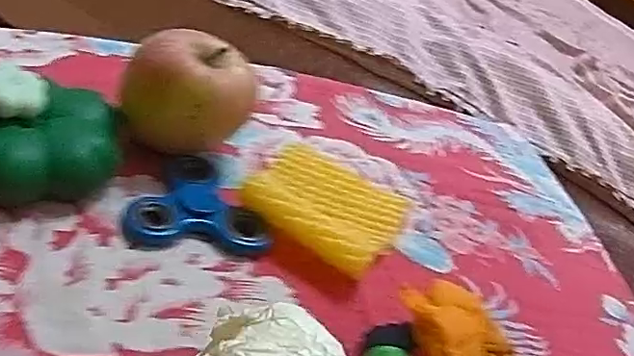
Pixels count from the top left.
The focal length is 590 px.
Operator: is there a blue fidget spinner here
(yes/no)
Robot: Yes.
Operator: Find the apple. Give the pixel, then the depth in cm.
Robot: x=187, y=87, 28.0 centimeters
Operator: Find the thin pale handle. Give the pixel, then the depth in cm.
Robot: This photo doesn't show any thin pale handle.
Operator: Find the green pepper toy and give the pixel.
Robot: x=28, y=141
Operator: Locate an orange scrap and estimate the distance from the camera (cm).
Robot: x=458, y=338, 23.1 centimeters
